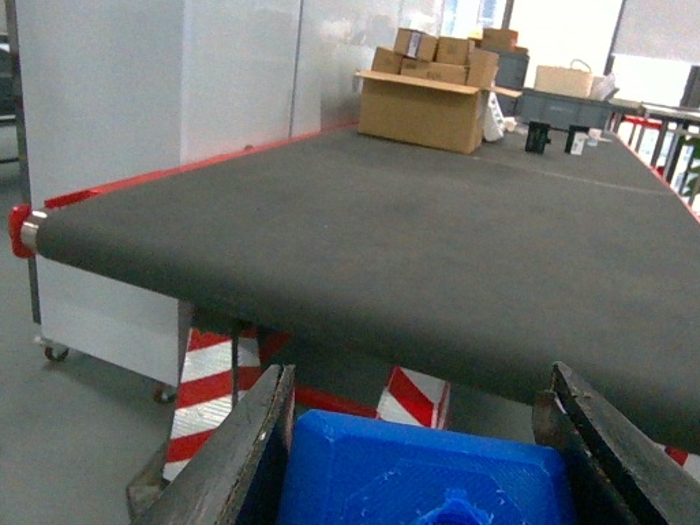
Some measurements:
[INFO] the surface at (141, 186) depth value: 1189 mm.
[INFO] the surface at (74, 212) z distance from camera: 1006 mm.
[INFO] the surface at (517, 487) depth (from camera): 77 mm.
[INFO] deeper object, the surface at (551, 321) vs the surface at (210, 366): The surface at (210, 366).
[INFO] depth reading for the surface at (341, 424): 81 mm.
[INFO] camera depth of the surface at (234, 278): 861 mm.
